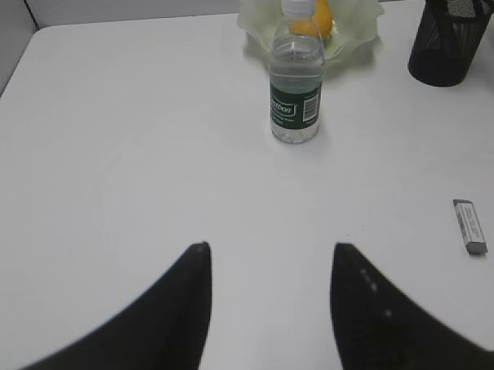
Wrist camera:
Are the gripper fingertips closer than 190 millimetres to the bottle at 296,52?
no
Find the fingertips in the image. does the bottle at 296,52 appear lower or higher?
higher
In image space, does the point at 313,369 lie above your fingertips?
no
